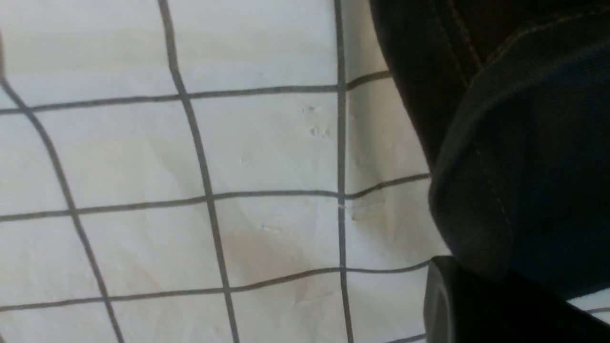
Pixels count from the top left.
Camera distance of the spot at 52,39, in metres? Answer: 0.125 metres.
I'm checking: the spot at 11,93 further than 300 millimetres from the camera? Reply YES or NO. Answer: NO.
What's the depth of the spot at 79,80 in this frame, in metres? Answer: 0.131 metres.
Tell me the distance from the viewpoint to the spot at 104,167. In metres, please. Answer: 0.146 metres.
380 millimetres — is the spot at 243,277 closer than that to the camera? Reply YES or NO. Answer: YES.
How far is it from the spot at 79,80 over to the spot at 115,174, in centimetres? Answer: 3.3 centimetres.
